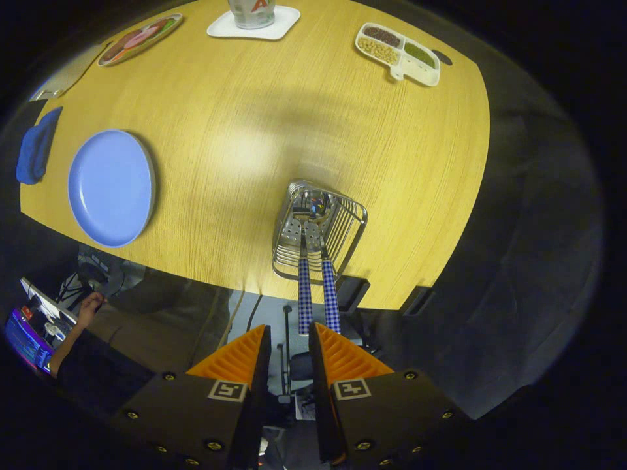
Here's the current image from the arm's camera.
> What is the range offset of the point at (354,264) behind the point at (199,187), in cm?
8.9
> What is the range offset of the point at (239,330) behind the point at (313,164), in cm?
93.4
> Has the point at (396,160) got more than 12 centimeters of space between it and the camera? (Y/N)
Y
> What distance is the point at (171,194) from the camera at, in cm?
25.6
